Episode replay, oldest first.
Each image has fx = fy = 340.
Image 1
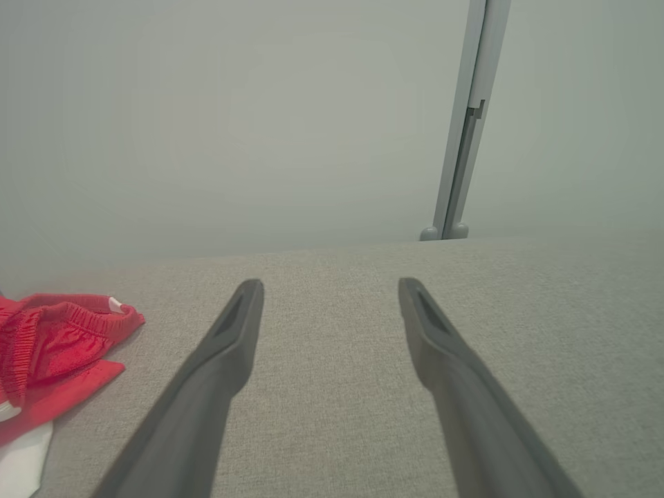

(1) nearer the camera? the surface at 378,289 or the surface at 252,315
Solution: The surface at 252,315.
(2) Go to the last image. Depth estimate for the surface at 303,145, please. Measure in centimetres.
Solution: 64.0 centimeters.
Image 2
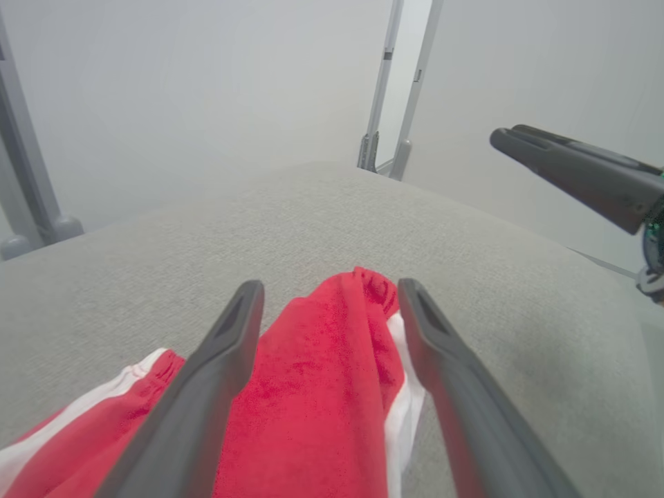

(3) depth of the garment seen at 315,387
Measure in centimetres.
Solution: 15.3 centimeters.
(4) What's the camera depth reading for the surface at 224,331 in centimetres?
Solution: 8.3 centimeters.
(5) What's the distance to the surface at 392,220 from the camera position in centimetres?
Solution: 38.5 centimeters.
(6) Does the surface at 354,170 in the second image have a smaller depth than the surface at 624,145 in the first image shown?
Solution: Yes.
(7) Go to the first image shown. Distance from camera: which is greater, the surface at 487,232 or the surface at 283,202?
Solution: The surface at 487,232.
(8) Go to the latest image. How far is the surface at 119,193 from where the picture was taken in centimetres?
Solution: 60.2 centimeters.
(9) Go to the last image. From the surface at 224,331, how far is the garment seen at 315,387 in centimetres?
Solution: 8.5 centimeters.
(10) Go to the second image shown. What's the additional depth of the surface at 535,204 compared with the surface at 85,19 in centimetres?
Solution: 54.0 centimeters.
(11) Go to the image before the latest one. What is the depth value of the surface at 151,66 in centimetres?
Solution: 54.6 centimeters.
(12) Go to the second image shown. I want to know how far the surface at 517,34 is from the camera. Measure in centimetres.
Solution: 87.1 centimeters.
